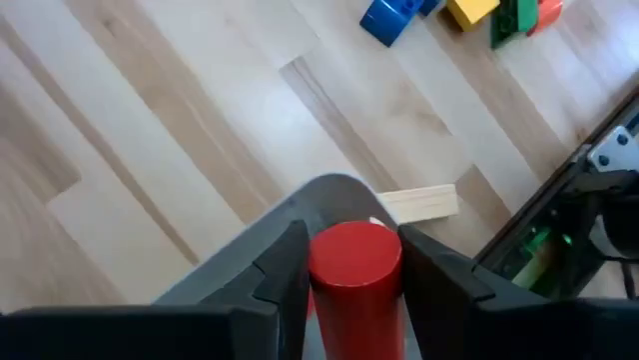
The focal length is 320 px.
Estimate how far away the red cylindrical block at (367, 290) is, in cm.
9.2
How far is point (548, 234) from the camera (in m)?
0.263
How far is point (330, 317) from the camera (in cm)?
9.5
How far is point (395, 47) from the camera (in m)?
0.267
